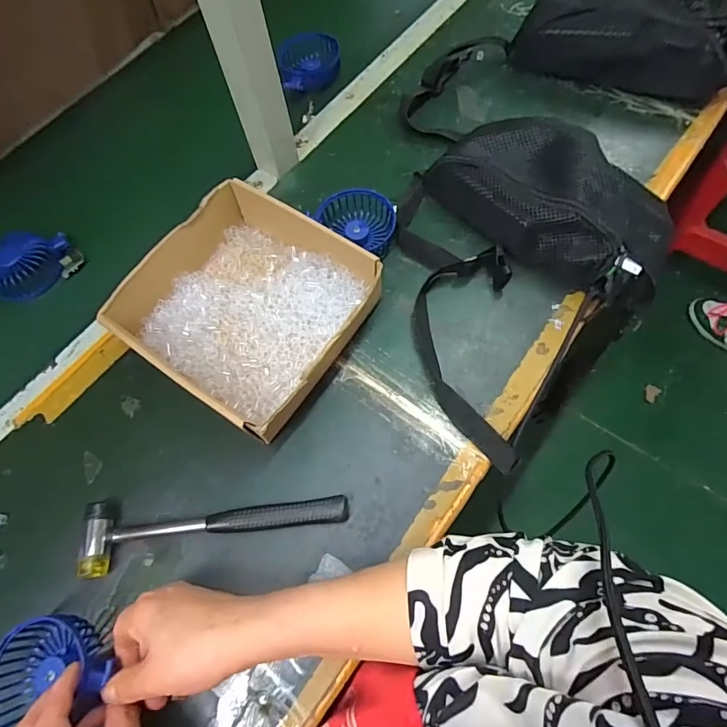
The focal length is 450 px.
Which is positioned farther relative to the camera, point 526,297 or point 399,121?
point 399,121

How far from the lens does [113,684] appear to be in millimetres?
308

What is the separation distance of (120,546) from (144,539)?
23 mm

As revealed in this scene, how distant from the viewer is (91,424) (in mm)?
452

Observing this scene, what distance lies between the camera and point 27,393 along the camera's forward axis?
46.4 centimetres

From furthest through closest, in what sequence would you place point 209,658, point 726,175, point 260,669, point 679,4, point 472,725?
point 726,175 → point 679,4 → point 260,669 → point 209,658 → point 472,725

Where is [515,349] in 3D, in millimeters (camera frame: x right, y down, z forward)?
(159, -14, 467)

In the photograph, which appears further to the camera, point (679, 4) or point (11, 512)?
point (679, 4)

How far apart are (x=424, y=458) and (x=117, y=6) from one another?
754 millimetres

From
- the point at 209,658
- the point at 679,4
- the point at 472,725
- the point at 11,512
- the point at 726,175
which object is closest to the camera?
the point at 472,725

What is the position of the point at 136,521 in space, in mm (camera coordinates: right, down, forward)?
(-209, 145, 404)

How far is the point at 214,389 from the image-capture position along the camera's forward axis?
451mm

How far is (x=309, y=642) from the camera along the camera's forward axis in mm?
298

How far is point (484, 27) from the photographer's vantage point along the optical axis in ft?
2.13

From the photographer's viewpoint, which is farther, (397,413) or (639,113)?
(639,113)

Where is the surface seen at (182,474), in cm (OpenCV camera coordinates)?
(-17.4, 10.7, 42.4)

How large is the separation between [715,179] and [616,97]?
59.2cm

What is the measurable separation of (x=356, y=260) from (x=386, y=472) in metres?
0.21

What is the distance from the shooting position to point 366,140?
58.4 centimetres

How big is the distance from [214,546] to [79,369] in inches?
9.59

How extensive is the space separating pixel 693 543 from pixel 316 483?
0.98 meters

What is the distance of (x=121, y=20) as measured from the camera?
671 mm

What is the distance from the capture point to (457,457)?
0.42m
